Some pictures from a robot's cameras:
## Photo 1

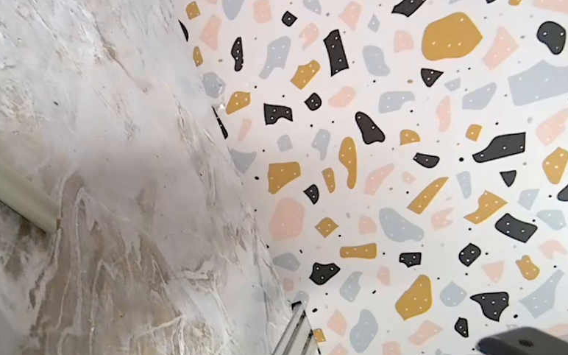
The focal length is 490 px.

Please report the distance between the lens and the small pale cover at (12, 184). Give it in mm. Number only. 249
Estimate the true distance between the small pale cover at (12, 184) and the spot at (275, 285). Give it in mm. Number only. 484
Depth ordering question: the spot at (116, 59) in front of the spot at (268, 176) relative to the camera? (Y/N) Y
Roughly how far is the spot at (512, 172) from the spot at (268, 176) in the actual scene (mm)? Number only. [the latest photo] 311
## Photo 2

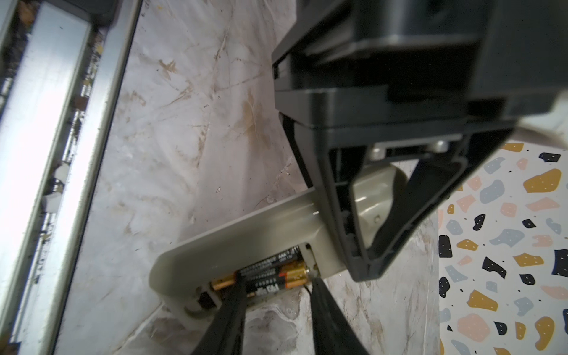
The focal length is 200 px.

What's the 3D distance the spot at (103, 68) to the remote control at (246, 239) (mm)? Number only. 147
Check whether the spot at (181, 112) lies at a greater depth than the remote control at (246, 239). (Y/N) Y
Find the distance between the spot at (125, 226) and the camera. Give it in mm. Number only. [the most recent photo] 135
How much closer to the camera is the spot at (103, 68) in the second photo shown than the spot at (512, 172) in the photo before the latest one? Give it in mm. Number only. 623
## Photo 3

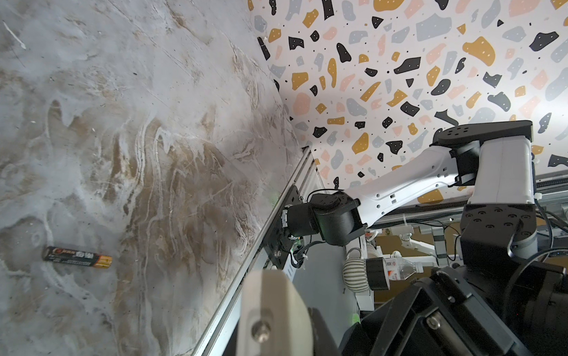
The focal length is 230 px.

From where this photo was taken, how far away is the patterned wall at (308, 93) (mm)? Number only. 684
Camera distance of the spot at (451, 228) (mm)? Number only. 677
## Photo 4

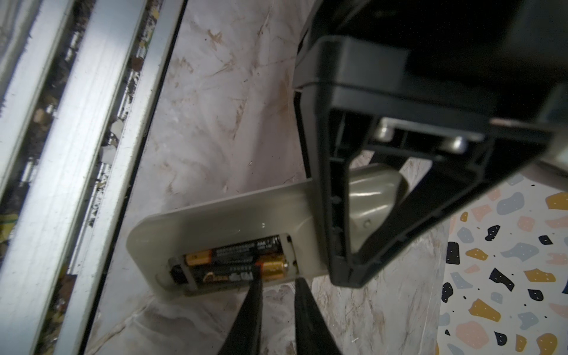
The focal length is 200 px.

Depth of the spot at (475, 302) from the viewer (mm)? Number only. 506
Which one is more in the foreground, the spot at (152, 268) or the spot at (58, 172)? spot at (152, 268)
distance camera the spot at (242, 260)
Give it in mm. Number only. 92
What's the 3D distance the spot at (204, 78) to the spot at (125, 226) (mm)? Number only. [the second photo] 125
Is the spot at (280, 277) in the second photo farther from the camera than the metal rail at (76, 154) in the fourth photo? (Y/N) N
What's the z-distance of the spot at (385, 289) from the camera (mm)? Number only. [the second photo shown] 346
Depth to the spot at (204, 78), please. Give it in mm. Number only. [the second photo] 175
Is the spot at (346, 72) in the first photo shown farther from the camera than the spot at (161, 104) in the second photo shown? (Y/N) Y
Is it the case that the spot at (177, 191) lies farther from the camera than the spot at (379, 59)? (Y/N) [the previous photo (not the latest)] N
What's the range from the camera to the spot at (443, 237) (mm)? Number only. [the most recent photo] 521
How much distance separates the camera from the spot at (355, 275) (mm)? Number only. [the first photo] 779
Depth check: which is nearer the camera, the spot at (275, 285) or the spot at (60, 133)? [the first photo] spot at (60, 133)
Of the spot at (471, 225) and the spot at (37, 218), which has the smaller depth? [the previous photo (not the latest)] spot at (37, 218)
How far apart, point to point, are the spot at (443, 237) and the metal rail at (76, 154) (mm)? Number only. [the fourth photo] 701
